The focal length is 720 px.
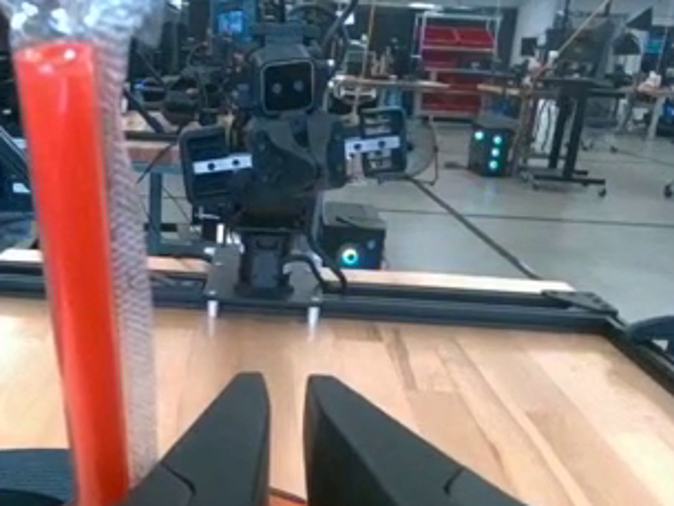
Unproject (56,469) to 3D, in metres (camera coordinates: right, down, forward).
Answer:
(-0.178, 0.138, 0.426)

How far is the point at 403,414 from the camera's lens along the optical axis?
0.585 meters

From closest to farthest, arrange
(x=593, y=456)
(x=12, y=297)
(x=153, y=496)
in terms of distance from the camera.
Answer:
(x=153, y=496) → (x=593, y=456) → (x=12, y=297)

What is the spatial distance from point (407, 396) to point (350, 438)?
21.67 inches

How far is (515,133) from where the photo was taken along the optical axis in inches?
190.49

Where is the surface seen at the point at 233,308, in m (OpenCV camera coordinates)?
(-0.114, 0.060, 0.766)

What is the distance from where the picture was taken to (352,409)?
9.1cm

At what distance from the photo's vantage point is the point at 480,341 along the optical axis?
2.510ft

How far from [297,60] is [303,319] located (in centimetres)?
28.1

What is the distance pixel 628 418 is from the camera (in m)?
0.628

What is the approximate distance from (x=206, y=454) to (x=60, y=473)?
401 millimetres

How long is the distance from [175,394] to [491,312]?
1.282 ft

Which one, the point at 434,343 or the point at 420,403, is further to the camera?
the point at 434,343

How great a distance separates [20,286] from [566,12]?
15.078 feet

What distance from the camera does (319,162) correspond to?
0.629m

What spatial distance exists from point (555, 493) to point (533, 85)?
4.581m

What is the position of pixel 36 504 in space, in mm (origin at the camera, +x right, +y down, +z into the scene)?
(-175, 147, 387)

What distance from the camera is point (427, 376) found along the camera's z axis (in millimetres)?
661

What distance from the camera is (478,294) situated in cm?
85.7

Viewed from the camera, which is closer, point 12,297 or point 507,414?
point 507,414

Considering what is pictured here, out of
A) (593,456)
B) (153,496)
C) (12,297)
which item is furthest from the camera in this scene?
(12,297)

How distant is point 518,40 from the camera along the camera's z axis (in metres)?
4.820

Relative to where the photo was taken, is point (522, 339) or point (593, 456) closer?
point (593, 456)
